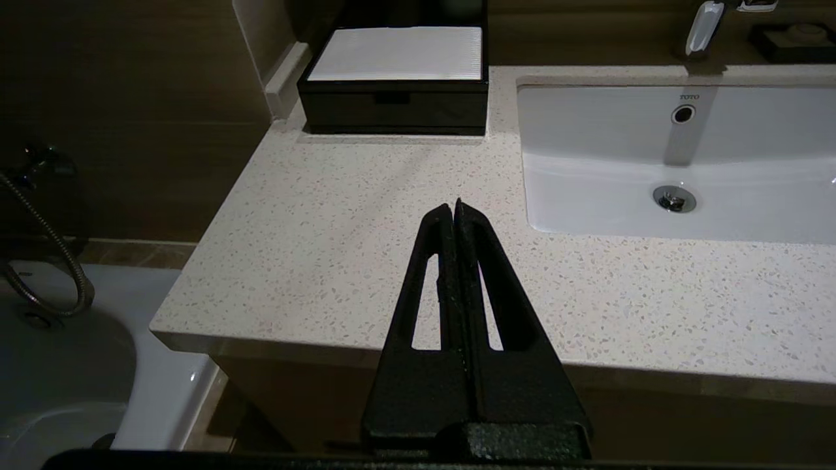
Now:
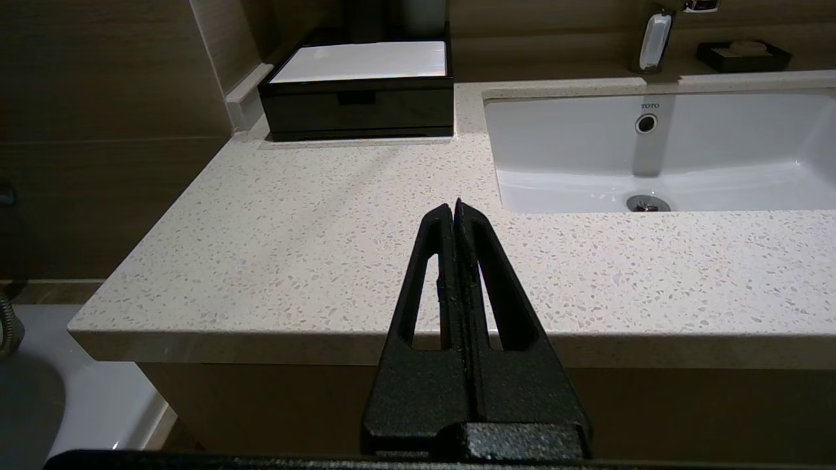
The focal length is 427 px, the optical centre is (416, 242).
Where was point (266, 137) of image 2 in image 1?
[304, 128]
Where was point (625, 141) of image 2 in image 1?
[658, 131]
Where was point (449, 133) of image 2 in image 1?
[481, 132]
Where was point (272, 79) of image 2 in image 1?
[309, 76]
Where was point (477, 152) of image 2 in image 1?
[507, 157]
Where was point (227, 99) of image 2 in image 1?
[266, 90]
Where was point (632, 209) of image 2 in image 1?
[657, 203]
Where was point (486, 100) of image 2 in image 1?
[520, 87]
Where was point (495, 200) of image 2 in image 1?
[521, 215]
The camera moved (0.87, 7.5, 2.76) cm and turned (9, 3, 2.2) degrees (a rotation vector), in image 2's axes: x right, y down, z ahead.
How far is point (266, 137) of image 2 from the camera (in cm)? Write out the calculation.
Same point in image 1: (304, 128)
Lens distortion: small
With the camera's turn undone = (304, 128) rotated by (-9, -3, -2.2) degrees = (280, 201)
Parallax in y = 201 - 137 = 64 px
Pixels from centre = 201 - 242 = -41 px
Depth = (focal length * move down - pixels from centre * move ahead) / parallax = (427 * 7.5 - (-41) * 2.76) / 64 = (3202.5 - (-113.16)) / 64 = 3315.66 / 64 = 51.8 cm
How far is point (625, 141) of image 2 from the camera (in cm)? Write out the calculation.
Same point in image 1: (658, 131)
Lens distortion: small
With the camera's turn undone = (658, 131) rotated by (-9, -3, -2.2) degrees = (620, 194)
Parallax in y = 194 - 141 = 53 px
Pixels from centre = 194 - 242 = -48 px
Depth = (focal length * move down - pixels from centre * move ahead) / parallax = (427 * 7.5 - (-48) * 2.76) / 53 = (3202.5 - (-132.48)) / 53 = 3334.98 / 53 = 62.9 cm
